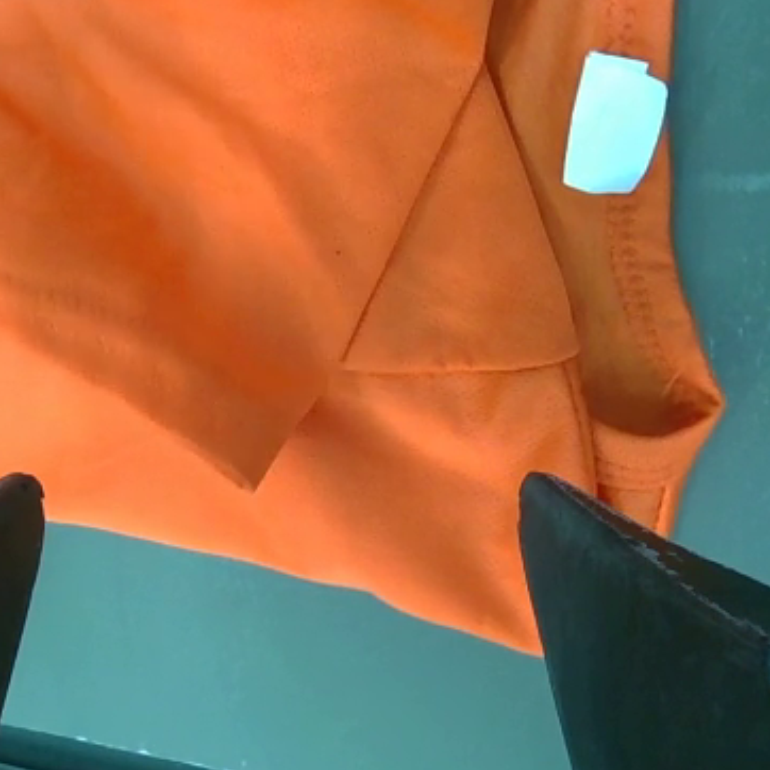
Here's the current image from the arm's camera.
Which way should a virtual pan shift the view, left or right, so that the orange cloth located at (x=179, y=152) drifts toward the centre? left
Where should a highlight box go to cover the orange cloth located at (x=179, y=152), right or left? left
